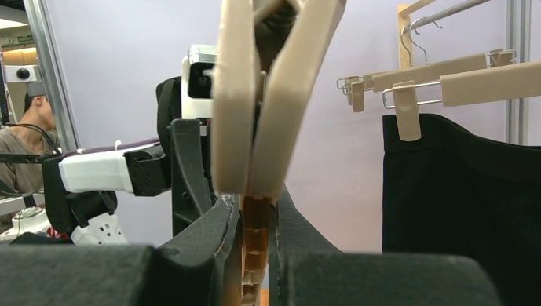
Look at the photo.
Query: please estimate depth for the surface at (144, 278)
Report lengths in inches. Answer in JSON.
Result: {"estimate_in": 1.3}
Query: please estimate depth for the surface at (309, 41)
Report lengths in inches. Answer in JSON.
Result: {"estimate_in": 3.0}
Query: please estimate depth for the surface at (330, 110)
Report lengths in inches. Answer in JSON.
Result: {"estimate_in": 30.2}
Query: please estimate depth for the surface at (125, 293)
Report lengths in inches. Answer in JSON.
Result: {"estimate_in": 1.2}
Query: please estimate depth for the surface at (210, 72)
Report lengths in inches. Answer in JSON.
Result: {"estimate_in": 10.7}
Query: please estimate depth for the surface at (36, 266)
Report lengths in inches. Answer in JSON.
Result: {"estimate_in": 1.3}
Query: how far away is the surface at (315, 12) from the camera in this shot
Report lengths in inches. Answer in JSON.
Result: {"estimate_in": 3.2}
